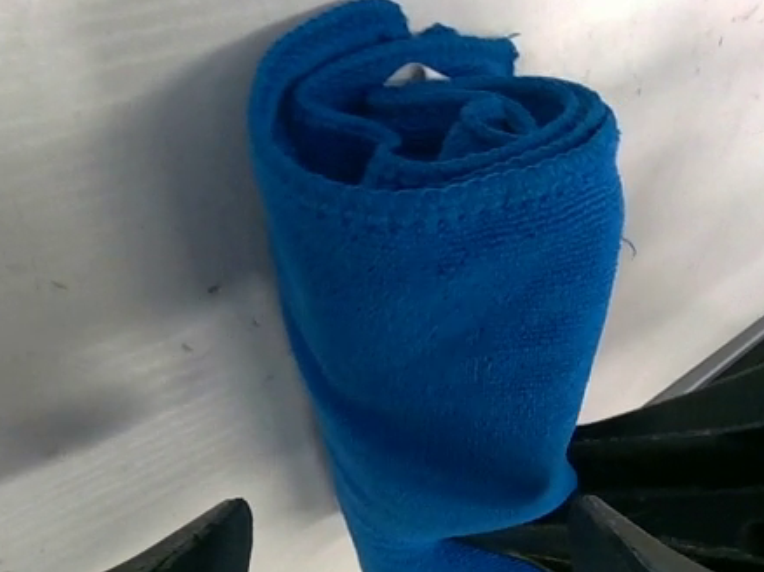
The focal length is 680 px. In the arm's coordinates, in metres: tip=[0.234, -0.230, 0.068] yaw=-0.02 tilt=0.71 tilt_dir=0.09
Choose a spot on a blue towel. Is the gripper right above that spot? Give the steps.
Blue towel: at (447, 210)
Going straight down, the gripper lands at: (393, 484)
Gap right in the image ≈ 0.009 m
Gap up in the image ≈ 0.067 m
Image right, in the arm's axes = (cos(yaw), sin(yaw)) = (cos(-0.02), sin(-0.02)) = (1.000, -0.020)
Image up, in the arm's axes = (-sin(yaw), cos(yaw)) = (0.020, 1.000)
Move = gap right × image right + gap up × image up = 0.009 × (1.000, -0.020) + 0.067 × (0.020, 1.000) = (0.010, 0.067) m
New position = tip + move = (0.234, -0.230) + (0.010, 0.067) = (0.244, -0.163) m
Distance to move = √(0.010² + 0.067²) = 0.068 m
Lined up (within 0.02 m)? 0.068 ≥ 0.02, so no
